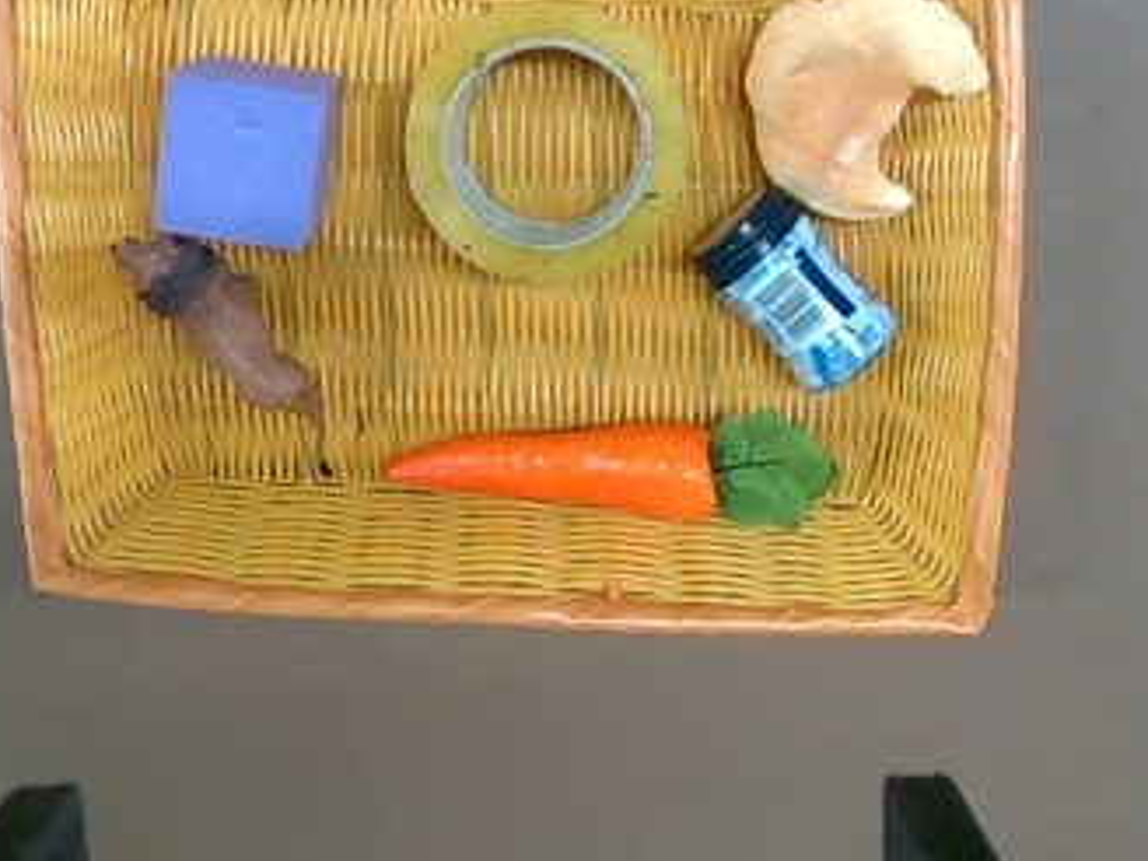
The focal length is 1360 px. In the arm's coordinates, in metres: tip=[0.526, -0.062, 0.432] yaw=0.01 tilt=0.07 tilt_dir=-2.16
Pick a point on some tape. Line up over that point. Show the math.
Tape: pixel (544, 250)
Spot straight below the gripper: (582, 285)
Gap right in the picture ≈ -0.015 m
Gap up in the picture ≈ 0.014 m
Picture right, in the arm's axes = (cos(yaw), sin(yaw)) = (cos(0.01), sin(0.01)) = (1.000, 0.010)
Picture up, in the arm's axes = (-sin(yaw), cos(yaw)) = (-0.010, 1.000)
Move = gap right * picture right + gap up * picture up = -0.015 * (1.000, 0.010) + 0.014 * (-0.010, 1.000) = (-0.015, 0.014) m
Goal = tip + move = (0.526, -0.062) + (-0.015, 0.014) = (0.511, -0.048) m
Distance to move = sqrt((-0.015)^2 + 0.014^2) = 0.021 m
Lined up to begin with (within 0.02 m)? 0.021 >= 0.02, so no
